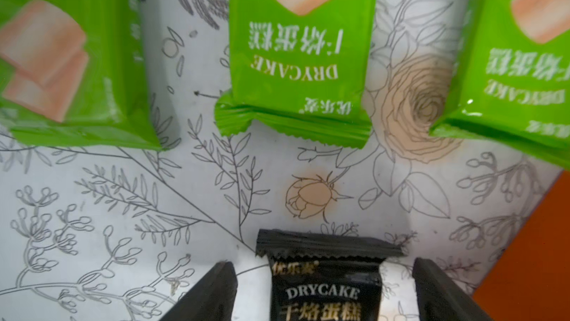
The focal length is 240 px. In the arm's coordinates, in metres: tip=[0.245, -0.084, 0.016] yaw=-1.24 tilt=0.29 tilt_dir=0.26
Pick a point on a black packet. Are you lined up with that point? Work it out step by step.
Black packet: pixel (325, 301)
Where the gripper would land: (318, 269)
Error right in the image ≈ 0.003 m
Error up in the image ≈ -0.010 m
Image right, in the arm's axes = (cos(yaw), sin(yaw)) = (cos(-1.24), sin(-1.24)) = (0.325, -0.946)
Image up, in the arm's axes = (-sin(yaw), cos(yaw)) = (0.946, 0.325)
Move = error right · image right + error up · image up = 0.003 · (0.325, -0.946) + (-0.010) · (0.946, 0.325) = (-0.008, -0.006) m
Target = tip + move = (0.245, -0.084) + (-0.008, -0.006) = (0.237, -0.090) m
Length of the move = √((-0.008)² + (-0.006)²) = 0.010 m
Lined up (within 0.02 m)? 0.010 < 0.02, so yes
